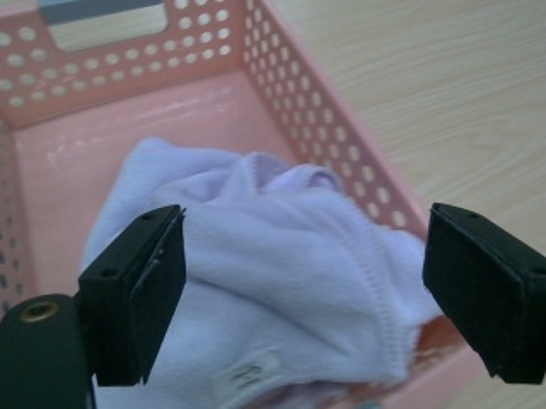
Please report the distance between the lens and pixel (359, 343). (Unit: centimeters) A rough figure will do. 16 centimeters.
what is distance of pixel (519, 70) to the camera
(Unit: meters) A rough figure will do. 0.37 meters.
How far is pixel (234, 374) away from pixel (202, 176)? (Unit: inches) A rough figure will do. 5 inches.
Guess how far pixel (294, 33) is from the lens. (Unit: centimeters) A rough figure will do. 24 centimeters.
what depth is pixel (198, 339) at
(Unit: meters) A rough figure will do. 0.17 meters.
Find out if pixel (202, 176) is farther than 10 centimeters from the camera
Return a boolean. True
